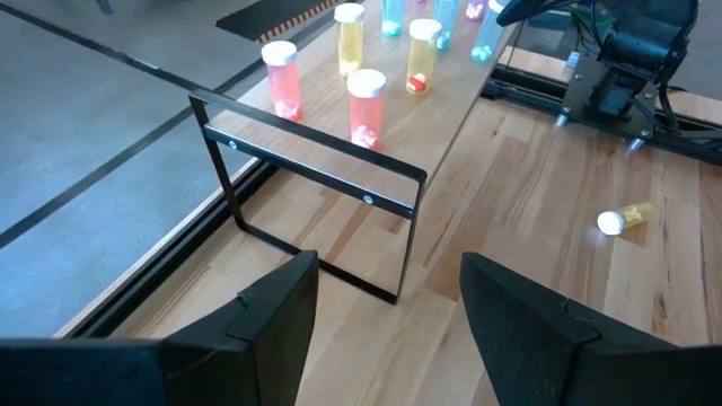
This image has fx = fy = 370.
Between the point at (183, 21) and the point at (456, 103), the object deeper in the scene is the point at (183, 21).
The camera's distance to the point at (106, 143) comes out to 67in.
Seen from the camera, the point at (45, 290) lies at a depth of 49in.
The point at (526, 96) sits 23in from the camera.
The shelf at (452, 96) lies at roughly 14in from the camera.
